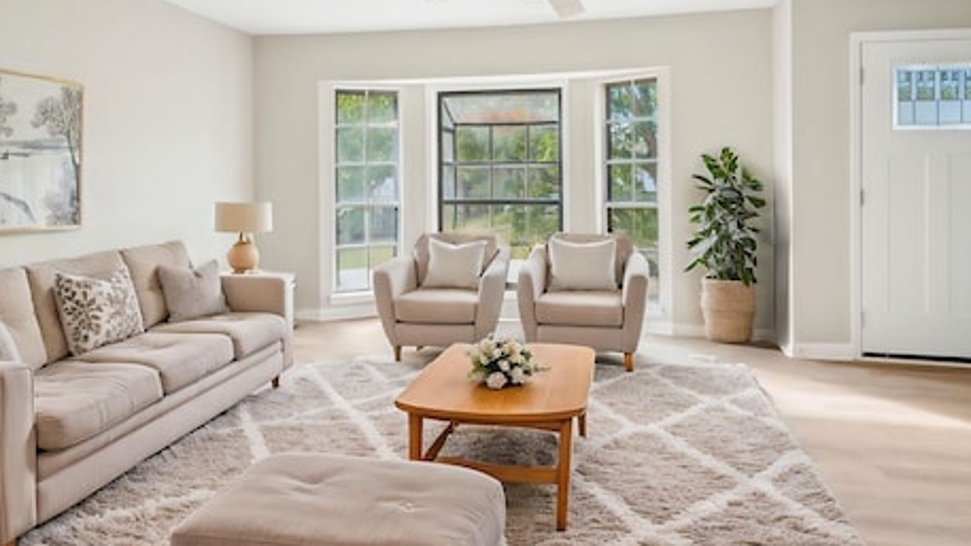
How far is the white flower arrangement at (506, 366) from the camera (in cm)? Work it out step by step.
Endpoints: (470, 366), (545, 366)
Actual size: about 32.7 cm
Apparent size = 545 - 470 = 75 px
Focal length: about 640 px
Distance from the camera = focal length * actual size / apparent size = 640 * 32.7 / 75 = 279.0 cm
